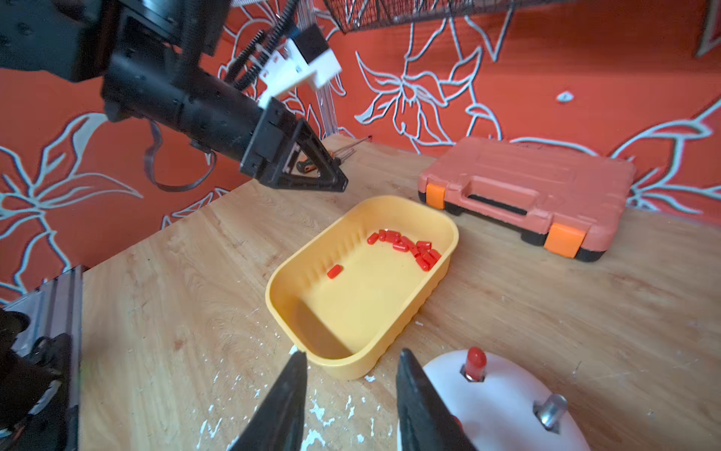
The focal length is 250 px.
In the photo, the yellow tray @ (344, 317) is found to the left of the gripper.
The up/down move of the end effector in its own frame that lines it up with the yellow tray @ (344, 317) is 173mm down.
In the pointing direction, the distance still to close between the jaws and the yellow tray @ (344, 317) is 187mm.
